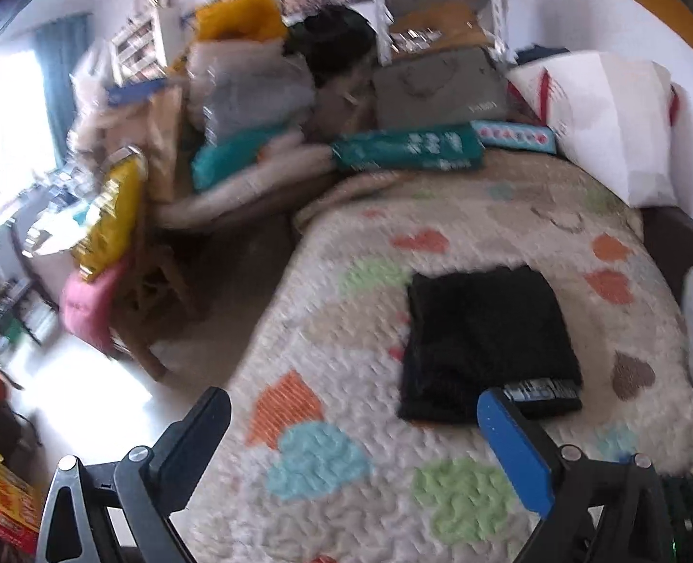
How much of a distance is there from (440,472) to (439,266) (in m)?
0.28

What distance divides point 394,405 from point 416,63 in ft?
2.98

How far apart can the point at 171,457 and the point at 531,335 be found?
0.29 metres

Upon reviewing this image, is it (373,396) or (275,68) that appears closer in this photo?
(373,396)

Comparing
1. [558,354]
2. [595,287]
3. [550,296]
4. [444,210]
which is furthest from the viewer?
[444,210]

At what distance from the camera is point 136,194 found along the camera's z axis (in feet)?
2.11

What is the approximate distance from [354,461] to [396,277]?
25.2cm

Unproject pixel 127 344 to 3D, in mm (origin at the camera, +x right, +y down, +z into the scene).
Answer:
(-624, 165, 661)

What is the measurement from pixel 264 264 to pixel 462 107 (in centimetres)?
89.9

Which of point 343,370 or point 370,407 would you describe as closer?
point 370,407

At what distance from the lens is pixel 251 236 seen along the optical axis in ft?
4.49

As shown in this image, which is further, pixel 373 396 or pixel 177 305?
pixel 177 305

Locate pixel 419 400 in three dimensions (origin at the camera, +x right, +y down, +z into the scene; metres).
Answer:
(0.065, 0.105, 0.243)

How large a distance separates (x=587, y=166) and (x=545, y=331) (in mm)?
524

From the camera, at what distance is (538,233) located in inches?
17.28

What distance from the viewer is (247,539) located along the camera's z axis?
175 mm

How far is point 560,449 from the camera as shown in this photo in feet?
0.19

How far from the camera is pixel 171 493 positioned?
0.05 m

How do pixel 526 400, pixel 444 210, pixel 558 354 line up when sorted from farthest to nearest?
pixel 444 210
pixel 558 354
pixel 526 400

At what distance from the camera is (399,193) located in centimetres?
61.8

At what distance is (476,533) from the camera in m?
0.15

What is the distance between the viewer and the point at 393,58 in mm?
732

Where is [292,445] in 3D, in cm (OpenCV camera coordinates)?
(-5.3, 15.5, 24.8)
